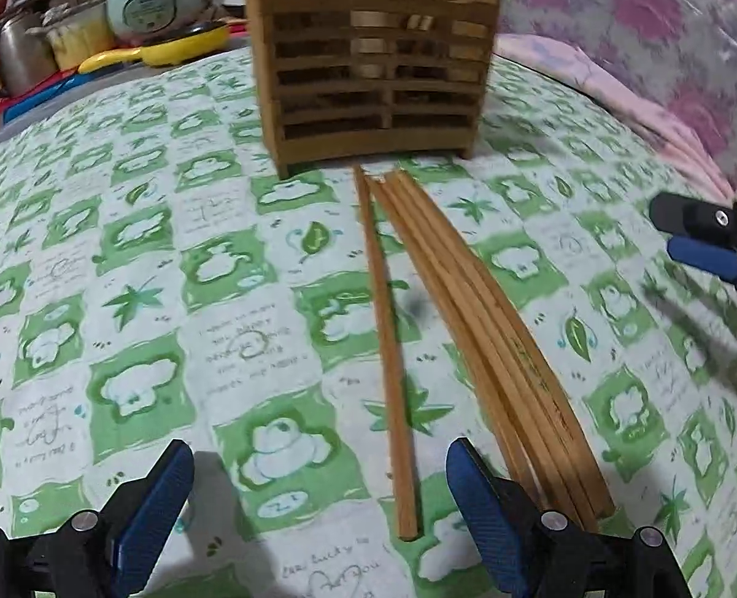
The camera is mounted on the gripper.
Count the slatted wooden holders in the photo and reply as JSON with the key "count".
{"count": 1}
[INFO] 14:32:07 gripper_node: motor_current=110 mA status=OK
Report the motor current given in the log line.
The motor current is 110 mA.
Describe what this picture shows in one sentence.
Several thin wooden sticks lie on a green-and-white patterned tablecloth in front of a slatted wooden holder, with dark gripper fingers at the edge of the view.
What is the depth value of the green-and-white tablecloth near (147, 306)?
around 0.146 meters
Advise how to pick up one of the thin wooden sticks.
Grip it gently around the middle.
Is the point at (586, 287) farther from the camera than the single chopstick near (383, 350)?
yes
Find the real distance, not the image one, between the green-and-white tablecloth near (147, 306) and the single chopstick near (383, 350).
around 0.104 meters
